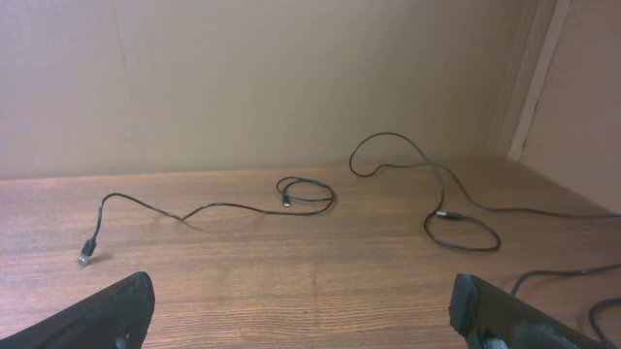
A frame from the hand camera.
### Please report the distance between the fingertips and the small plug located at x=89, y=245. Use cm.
Looks like 39.4 centimetres.

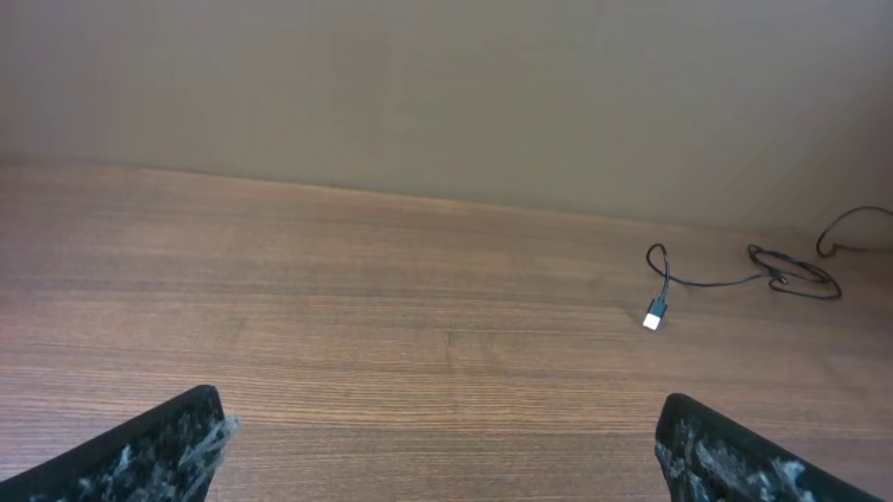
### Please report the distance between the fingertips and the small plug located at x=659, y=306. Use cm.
Looks like 41.6 centimetres.

